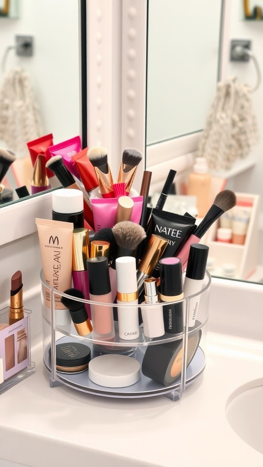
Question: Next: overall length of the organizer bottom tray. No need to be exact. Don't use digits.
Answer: twenty centimetres

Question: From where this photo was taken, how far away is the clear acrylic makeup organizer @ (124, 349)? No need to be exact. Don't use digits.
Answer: one hundred five centimetres

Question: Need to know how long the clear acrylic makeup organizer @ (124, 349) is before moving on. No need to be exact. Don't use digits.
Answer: twenty-two centimetres

